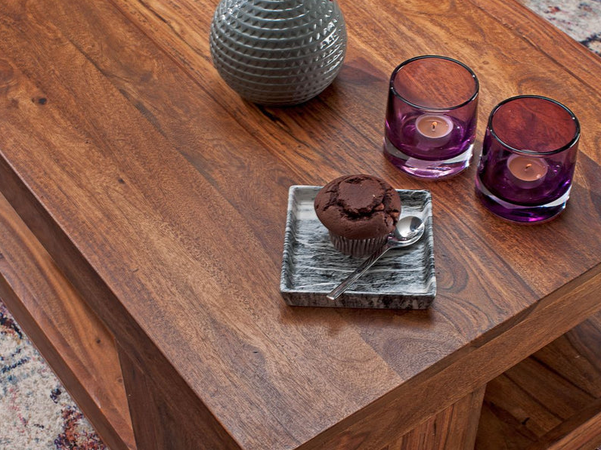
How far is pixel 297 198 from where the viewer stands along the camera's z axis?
43.1 inches

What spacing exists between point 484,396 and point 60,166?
577 mm

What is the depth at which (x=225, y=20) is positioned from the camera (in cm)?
118

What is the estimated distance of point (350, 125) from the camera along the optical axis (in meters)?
1.21

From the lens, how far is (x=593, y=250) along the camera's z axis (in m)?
1.04

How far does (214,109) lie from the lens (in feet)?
4.03

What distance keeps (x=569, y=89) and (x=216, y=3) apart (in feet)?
1.57

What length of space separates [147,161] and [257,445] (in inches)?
15.9

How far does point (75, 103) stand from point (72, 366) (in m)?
0.37

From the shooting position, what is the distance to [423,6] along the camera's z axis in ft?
4.47

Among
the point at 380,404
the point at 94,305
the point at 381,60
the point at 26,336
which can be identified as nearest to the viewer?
the point at 380,404

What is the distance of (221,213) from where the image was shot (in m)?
1.09

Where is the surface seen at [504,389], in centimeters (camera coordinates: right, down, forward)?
(27, 22, 134)

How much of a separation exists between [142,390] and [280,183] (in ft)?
0.92

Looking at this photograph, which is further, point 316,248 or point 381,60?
point 381,60

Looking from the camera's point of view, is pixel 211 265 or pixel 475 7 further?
pixel 475 7

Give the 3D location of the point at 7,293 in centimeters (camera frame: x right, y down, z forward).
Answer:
(-44, 10, 152)

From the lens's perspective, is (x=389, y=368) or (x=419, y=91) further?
(x=419, y=91)

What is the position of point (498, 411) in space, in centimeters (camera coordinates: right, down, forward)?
(26, 24, 132)

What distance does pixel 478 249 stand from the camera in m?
1.05

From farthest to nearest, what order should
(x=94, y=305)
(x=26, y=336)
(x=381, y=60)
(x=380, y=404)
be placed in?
(x=26, y=336) > (x=381, y=60) > (x=94, y=305) > (x=380, y=404)

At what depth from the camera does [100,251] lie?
1.05m

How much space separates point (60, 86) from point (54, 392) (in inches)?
18.4
